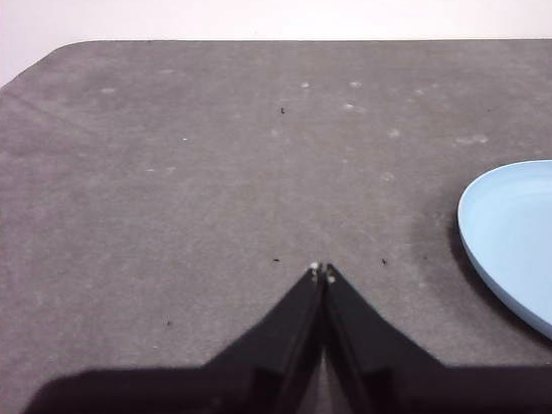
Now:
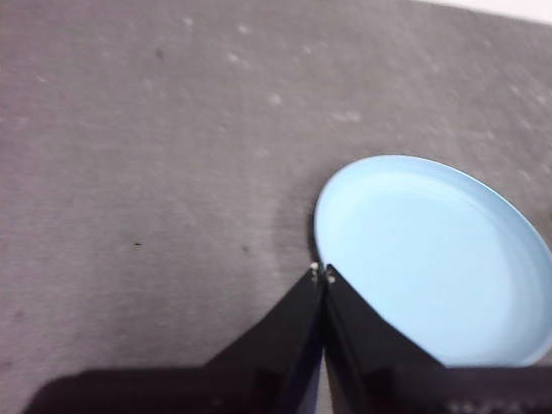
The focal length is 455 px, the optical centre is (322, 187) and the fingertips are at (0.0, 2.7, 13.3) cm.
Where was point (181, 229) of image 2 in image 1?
[317, 246]
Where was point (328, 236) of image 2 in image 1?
[475, 245]
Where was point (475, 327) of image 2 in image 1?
out of view
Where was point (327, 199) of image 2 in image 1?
[467, 207]
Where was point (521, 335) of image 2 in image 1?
out of view
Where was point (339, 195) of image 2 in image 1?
[480, 203]
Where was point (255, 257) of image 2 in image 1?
[396, 269]
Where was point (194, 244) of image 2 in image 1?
[331, 259]
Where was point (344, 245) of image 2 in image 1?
[496, 253]
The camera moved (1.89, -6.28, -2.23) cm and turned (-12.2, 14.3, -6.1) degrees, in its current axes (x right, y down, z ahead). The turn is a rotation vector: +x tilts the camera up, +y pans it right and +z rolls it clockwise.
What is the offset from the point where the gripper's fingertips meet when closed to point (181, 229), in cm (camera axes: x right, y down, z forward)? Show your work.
Same point in image 1: (317, 246)
Lens distortion: small
Corrected for the turn = (317, 246) rotated by (12.2, -14.3, 6.1) degrees = (199, 142)
Disparity in y = 142 − 229 = -87 px
Pixels from centre = 142 − 187 = -45 px
Depth = (focal length × move down − pixels from centre × move ahead) / disparity = (455 × (-6.28) − (-45) × (-2.23)) / (-87) = (-2857.4 − 100.35) / (-87) = -2957.75 / (-87) = 34.0 cm
Right of the camera = (x − centre x) × depth / focal length = (181 − 322) × 34.0 / 455 = -10.5 cm
Down from the camera = (y − centre y) × depth / focal length = (229 − 187) × 34.0 / 455 = 3.1 cm
Offset = (right, down, depth) − fingertips = (-10.5, 3.1, 34.0) − (0.0, 2.7, 13.3) = (-10.5, 0.4, 20.7) cm
Would closing now pinch that exact spot? no
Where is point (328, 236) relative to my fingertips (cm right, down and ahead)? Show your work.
Same point in image 1: (475, 245)
Lens distortion: small
Corrected for the turn = (475, 245) rotated by (12.2, -14.3, 6.1) degrees = (354, 156)
Disparity in y = 156 − 236 = -80 px
Pixels from centre = 156 − 187 = -31 px
Depth = (focal length × move down − pixels from centre × move ahead) / disparity = (455 × (-6.28) − (-31) × (-2.23)) / (-80) = (-2857.4 − 69.13) / (-80) = -2926.53 / (-80) = 36.6 cm
Right of the camera = (x − centre x) × depth / focal length = (328 − 322) × 36.6 / 455 = 0.5 cm
Down from the camera = (y − centre y) × depth / focal length = (236 − 187) × 36.6 / 455 = 3.9 cm
Offset = (right, down, depth) − fingertips = (0.5, 3.9, 36.6) − (0.0, 2.7, 13.3) = (0.5, 1.2, 23.3) cm
Would closing now pinch that exact spot? no
